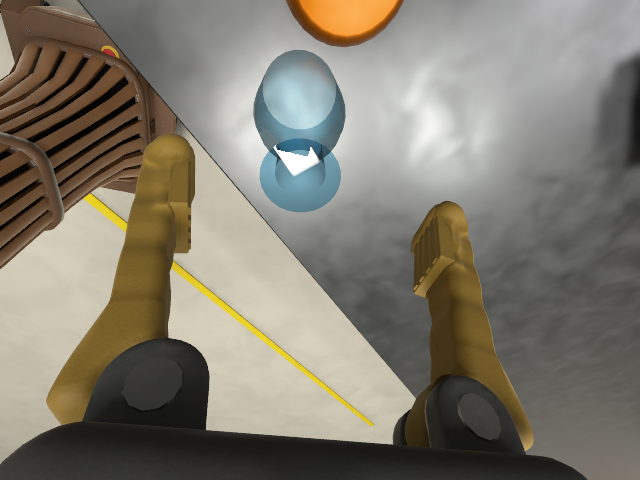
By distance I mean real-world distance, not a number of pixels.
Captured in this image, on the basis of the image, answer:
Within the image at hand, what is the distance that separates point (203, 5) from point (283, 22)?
70mm

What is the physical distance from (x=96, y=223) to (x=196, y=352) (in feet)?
5.74

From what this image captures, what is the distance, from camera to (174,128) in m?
1.07

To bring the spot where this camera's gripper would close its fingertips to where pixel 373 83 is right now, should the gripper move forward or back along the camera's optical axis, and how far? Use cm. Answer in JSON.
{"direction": "forward", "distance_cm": 17.7}

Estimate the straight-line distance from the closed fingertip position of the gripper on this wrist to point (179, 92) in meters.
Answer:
0.26

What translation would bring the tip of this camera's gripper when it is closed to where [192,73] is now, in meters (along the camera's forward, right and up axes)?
(0.162, -0.124, 0.145)

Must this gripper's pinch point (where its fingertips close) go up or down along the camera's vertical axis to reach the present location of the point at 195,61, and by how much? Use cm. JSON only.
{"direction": "up", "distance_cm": 15.3}

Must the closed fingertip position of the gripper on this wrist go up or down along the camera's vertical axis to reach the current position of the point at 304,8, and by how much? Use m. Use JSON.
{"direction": "up", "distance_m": 0.170}

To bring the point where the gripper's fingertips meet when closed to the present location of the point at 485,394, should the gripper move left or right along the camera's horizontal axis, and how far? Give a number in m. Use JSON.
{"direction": "right", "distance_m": 0.039}

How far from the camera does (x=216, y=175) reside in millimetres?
1331

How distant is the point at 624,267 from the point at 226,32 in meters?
0.69

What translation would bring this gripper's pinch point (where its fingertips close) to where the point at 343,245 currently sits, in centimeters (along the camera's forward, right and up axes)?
(31.1, 3.7, -2.7)

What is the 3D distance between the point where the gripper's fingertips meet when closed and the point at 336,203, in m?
0.27

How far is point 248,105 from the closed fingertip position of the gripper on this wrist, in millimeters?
233

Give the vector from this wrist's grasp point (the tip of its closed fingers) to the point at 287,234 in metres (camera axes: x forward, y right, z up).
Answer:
(0.293, -0.044, -0.011)

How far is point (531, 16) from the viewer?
28.3 centimetres

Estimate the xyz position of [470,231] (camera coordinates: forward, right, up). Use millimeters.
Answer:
(442, 221, 12)

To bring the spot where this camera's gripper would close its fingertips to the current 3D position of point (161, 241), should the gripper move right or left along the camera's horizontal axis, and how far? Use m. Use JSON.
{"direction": "left", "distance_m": 0.041}

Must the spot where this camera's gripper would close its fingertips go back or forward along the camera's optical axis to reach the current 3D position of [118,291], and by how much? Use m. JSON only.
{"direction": "back", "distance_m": 0.069}

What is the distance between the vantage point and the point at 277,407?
281.7cm
